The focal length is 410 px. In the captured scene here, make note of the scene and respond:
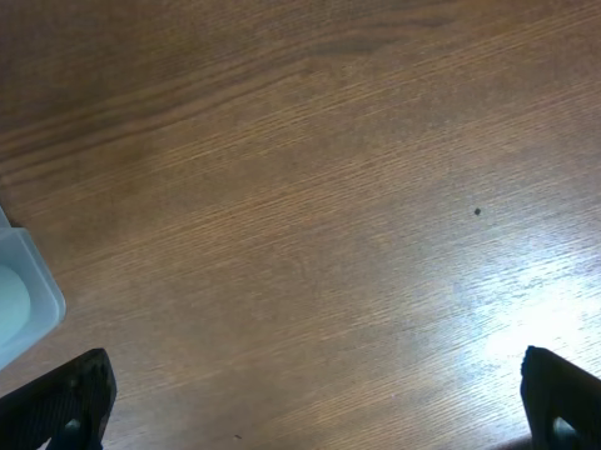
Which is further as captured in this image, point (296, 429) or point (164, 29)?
point (296, 429)

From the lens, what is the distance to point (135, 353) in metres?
0.296

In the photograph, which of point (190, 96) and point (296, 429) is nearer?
point (190, 96)

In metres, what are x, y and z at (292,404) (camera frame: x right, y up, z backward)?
(-0.006, -0.132, -0.299)

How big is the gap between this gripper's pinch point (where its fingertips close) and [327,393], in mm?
223

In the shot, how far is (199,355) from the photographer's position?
0.296 metres

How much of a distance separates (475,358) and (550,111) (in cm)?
18.4

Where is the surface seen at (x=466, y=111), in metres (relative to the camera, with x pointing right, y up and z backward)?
(0.115, 0.079, -0.278)

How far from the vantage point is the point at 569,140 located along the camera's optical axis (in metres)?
0.279

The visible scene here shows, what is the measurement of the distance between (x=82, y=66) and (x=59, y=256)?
5.24 inches

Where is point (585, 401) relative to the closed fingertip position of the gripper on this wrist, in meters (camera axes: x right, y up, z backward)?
(0.050, 0.002, 0.023)

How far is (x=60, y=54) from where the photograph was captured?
276mm

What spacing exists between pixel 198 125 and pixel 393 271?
0.560 feet

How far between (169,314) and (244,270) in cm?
6.3

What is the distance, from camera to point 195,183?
0.933 ft

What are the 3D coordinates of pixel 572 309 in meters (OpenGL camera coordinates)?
(0.199, -0.062, -0.291)

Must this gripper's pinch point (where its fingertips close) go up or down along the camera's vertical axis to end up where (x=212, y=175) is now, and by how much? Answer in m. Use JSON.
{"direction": "up", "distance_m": 0.069}

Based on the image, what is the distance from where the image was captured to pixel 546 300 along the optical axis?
29.0 cm

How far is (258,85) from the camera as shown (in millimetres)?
278

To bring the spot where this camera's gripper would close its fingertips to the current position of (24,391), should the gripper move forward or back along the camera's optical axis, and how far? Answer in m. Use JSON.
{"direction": "back", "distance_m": 0.023}

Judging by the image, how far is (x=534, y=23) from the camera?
0.272 m

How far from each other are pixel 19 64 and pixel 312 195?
0.718ft

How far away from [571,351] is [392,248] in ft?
0.510

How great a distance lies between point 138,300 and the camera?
0.292m
